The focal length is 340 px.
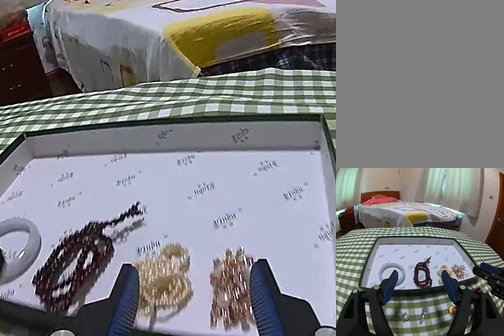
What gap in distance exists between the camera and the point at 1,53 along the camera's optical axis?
191.5 centimetres

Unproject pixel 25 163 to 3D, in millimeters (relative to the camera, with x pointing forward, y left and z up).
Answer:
(387, 171, 7)

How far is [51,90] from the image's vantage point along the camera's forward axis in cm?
220.0

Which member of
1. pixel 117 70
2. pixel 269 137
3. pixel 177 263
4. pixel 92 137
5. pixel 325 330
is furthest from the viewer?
pixel 117 70

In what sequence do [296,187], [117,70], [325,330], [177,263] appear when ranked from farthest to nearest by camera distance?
[117,70] > [296,187] > [177,263] > [325,330]

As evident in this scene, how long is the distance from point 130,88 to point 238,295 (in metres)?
0.416

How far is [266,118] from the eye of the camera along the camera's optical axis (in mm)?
298

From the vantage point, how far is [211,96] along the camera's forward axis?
0.475m

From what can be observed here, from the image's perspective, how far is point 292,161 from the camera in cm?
28.9

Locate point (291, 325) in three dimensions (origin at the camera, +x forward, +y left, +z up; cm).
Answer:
(7.9, -3.2, -4.2)

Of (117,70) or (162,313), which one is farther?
(117,70)

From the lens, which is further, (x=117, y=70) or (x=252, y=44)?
(x=117, y=70)

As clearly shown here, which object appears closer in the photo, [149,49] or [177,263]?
[177,263]

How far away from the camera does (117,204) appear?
0.292 meters

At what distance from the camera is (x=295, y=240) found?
218mm

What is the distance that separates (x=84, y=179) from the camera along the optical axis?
0.333 meters

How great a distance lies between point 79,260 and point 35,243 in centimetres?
5.5

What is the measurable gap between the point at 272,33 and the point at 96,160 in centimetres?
42.4

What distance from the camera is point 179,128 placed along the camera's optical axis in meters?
0.329

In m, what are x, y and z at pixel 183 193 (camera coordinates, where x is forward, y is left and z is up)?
(0.284, -0.013, -0.022)

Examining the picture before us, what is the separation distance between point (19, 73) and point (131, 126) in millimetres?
2019

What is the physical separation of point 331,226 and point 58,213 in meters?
0.229

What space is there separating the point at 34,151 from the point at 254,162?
25.9 centimetres
